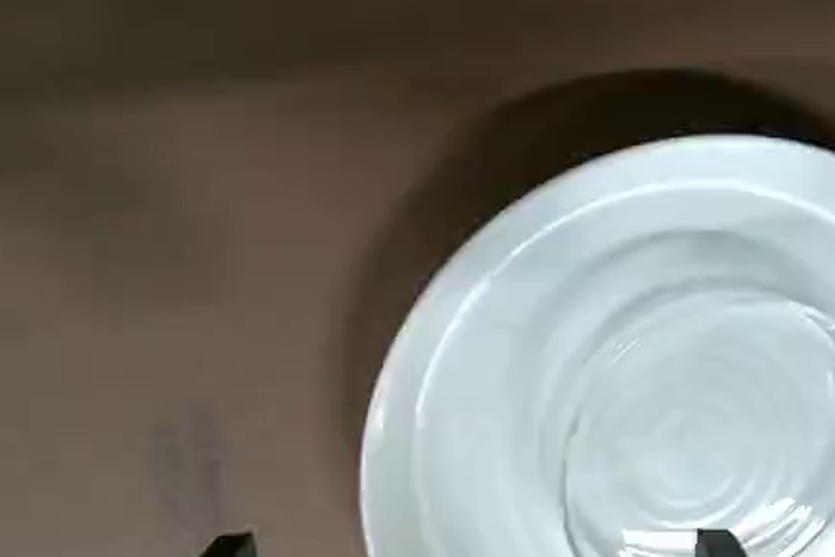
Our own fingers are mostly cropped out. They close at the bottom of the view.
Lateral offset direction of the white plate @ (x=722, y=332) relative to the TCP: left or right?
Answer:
The lateral correction needed for the white plate @ (x=722, y=332) is to the right.
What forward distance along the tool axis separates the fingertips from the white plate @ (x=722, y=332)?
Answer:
The white plate @ (x=722, y=332) lies ahead of the gripper tips, along the gripper axis, by 2.2 inches.
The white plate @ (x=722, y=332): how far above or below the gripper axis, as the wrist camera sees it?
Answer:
To bring the jaws onto the white plate @ (x=722, y=332) vertically in the wrist view, the gripper should travel 1.3 inches up.
